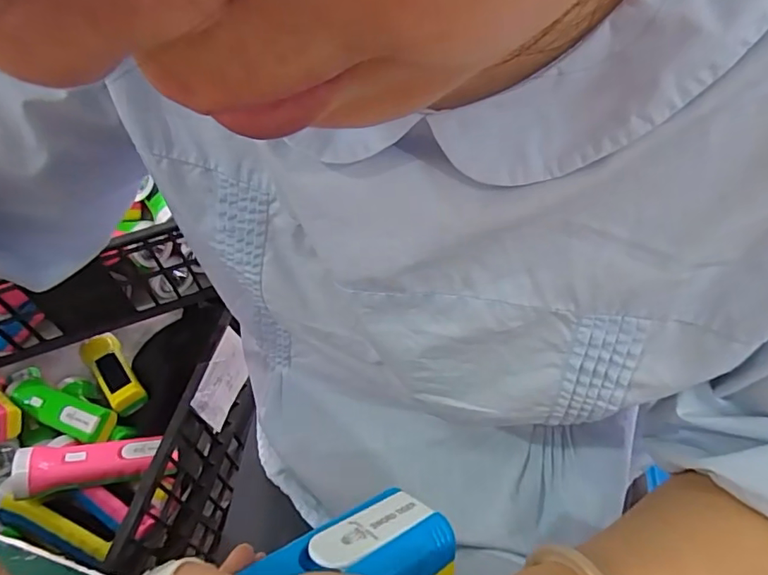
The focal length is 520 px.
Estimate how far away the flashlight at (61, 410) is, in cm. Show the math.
Opposite edges: (9, 386), (111, 433)
Actual span ≈ 13.9 cm
Span in pixels = √((111 - 9)² + (433 - 386)²) = 112 px
Depth = focal length · actual span / span in pixels = 520 · 13.9 / 112 = 64.5 cm
